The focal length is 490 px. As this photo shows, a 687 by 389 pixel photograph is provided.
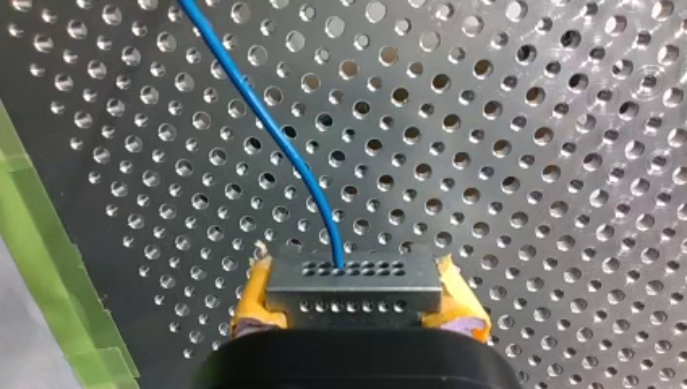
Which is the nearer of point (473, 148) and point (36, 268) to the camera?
point (473, 148)

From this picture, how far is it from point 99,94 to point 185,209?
0.237ft

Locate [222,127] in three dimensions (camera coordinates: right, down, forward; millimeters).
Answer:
(-63, -42, 251)

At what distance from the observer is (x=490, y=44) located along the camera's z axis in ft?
0.745

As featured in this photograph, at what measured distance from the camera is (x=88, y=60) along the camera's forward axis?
0.800ft

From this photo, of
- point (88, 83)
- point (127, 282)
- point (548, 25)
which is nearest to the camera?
point (548, 25)

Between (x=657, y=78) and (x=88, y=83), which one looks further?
(x=88, y=83)

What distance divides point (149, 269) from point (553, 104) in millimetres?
236

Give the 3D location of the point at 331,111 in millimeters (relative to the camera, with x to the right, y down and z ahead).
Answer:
(-7, -49, 244)

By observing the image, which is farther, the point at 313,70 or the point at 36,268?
the point at 36,268

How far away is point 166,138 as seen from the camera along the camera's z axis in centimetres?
25.6

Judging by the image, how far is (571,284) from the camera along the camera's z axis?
0.881 feet

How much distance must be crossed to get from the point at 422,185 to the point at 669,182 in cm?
12.2

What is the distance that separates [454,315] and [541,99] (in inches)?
6.36

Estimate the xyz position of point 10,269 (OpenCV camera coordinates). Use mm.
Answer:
(-203, 37, 296)

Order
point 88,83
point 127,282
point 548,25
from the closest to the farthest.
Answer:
1. point 548,25
2. point 88,83
3. point 127,282

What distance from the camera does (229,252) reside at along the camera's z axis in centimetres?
27.7

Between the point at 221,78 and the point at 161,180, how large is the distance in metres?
0.066

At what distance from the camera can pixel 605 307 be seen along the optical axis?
0.272 m

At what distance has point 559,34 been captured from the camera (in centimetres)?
22.3

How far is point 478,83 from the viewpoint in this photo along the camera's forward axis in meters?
0.234

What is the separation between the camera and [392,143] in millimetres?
247

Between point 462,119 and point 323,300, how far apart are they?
157 mm
